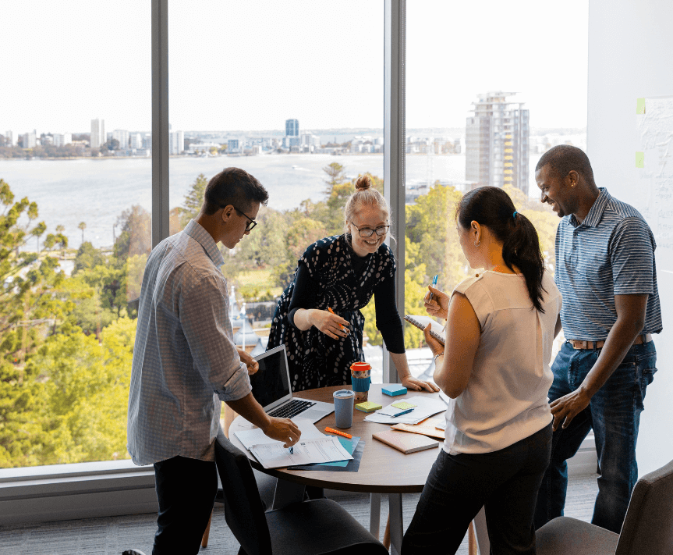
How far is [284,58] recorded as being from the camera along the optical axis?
389cm

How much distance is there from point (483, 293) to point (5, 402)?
2.75 m

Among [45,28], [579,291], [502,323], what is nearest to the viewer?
[502,323]

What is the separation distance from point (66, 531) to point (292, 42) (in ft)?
8.97

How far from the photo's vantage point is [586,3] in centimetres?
424

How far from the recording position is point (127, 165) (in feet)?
12.4

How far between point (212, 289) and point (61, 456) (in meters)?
2.18

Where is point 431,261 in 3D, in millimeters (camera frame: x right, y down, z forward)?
(535, -92, 4207)

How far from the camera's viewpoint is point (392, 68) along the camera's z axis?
13.1 feet

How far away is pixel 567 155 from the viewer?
288 centimetres

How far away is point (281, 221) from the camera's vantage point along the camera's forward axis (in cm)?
399

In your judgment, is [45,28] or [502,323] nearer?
[502,323]

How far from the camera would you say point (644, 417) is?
3996mm

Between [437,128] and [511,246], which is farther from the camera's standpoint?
[437,128]

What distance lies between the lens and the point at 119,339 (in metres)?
3.83

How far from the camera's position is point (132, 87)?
375 centimetres

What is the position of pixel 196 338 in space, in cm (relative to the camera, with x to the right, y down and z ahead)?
(-41, 18, 212)

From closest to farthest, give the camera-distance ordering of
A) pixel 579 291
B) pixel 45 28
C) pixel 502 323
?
pixel 502 323 < pixel 579 291 < pixel 45 28

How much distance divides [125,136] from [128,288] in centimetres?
78

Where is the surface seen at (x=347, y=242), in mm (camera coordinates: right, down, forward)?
(45, -147, 3114)

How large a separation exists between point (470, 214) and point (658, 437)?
2.45 meters

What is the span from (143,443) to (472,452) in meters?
1.00

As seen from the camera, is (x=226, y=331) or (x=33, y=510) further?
(x=33, y=510)
